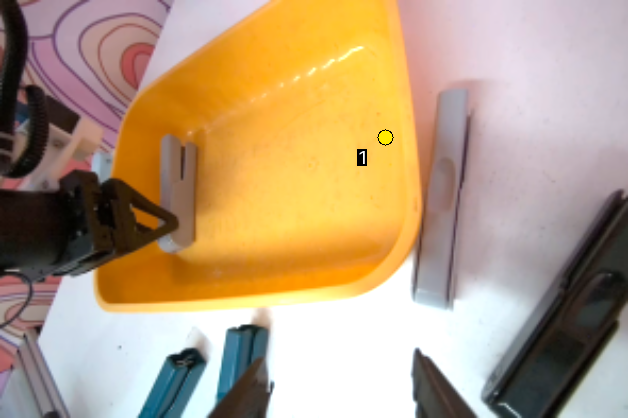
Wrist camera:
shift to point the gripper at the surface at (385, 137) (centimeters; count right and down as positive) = [3.4, -5.2]
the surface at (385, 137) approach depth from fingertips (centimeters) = 18.1
